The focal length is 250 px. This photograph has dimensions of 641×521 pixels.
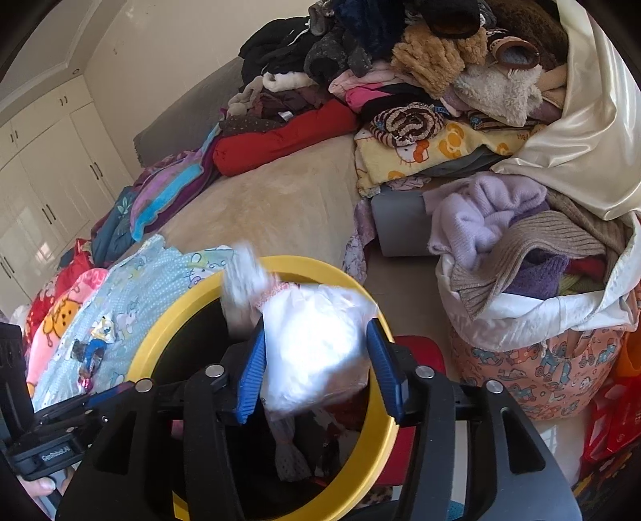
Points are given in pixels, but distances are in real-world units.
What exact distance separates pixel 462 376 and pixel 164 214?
39.28 inches

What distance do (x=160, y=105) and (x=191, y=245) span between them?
2.142 m

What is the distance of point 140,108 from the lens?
157.7 cm

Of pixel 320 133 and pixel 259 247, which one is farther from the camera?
pixel 320 133

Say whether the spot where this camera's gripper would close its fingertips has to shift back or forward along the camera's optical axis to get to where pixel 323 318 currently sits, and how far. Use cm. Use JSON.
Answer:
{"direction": "back", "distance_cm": 2.0}

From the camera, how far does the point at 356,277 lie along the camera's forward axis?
70.6 cm

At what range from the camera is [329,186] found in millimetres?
616

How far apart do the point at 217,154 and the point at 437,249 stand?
29.61 inches

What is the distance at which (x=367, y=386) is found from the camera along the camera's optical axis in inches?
5.34

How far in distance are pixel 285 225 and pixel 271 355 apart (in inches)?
15.23

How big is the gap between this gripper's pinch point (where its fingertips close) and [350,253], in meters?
0.571

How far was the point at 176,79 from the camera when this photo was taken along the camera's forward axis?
4.403 ft

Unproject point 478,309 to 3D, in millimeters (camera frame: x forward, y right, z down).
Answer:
(270, 210, 60)

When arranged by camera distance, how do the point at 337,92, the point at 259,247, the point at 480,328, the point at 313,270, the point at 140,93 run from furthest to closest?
1. the point at 140,93
2. the point at 337,92
3. the point at 259,247
4. the point at 480,328
5. the point at 313,270

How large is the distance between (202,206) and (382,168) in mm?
541

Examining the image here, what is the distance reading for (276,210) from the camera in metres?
0.478

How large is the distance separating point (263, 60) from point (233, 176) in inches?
20.72

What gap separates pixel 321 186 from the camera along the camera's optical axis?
1.924 feet

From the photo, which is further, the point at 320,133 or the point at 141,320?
the point at 320,133

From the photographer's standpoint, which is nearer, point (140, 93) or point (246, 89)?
point (246, 89)

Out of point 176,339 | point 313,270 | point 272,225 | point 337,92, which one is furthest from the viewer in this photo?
point 337,92

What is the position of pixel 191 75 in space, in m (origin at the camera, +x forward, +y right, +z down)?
(1.307, -1.000, -1.478)

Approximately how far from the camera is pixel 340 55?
536 millimetres

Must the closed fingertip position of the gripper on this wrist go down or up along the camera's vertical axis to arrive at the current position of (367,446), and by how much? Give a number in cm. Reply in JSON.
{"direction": "down", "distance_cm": 6.0}

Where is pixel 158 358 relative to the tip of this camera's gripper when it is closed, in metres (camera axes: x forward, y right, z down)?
(0.091, -0.183, 0.071)

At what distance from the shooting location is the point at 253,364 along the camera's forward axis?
86 mm

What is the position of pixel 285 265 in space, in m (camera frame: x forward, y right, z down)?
(0.241, -0.033, 0.002)
